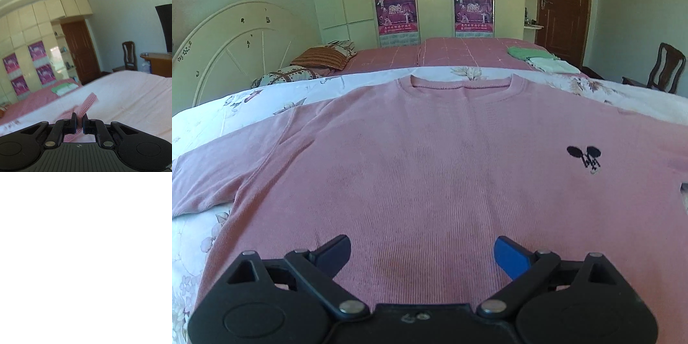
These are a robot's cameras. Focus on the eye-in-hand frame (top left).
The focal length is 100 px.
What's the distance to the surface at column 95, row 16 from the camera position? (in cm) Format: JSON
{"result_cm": 237}
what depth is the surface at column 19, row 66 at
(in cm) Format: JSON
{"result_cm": 199}
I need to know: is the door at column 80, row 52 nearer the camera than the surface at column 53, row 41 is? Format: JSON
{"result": false}
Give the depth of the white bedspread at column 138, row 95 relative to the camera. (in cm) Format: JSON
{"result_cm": 31}
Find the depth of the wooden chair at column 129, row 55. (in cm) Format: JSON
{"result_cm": 199}
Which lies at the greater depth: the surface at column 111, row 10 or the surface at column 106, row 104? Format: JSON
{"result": "surface at column 111, row 10"}
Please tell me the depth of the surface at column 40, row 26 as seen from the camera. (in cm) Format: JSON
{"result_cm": 197}
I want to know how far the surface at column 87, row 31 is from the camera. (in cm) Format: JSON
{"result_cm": 297}
